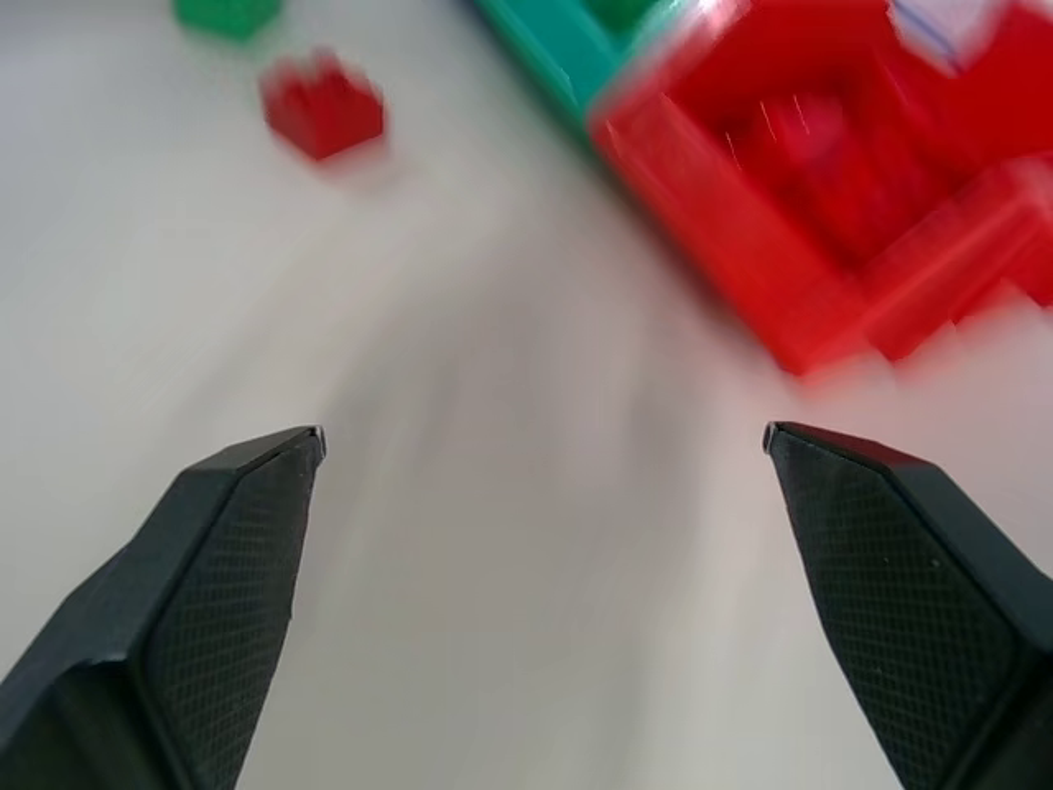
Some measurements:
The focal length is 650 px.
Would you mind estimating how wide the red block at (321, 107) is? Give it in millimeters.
Close to 39 millimeters.
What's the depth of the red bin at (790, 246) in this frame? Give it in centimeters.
That's 19.1 centimeters.
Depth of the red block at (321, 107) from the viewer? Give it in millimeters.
The depth is 221 millimeters.
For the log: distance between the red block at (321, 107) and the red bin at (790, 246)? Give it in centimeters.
Looks like 16.0 centimeters.
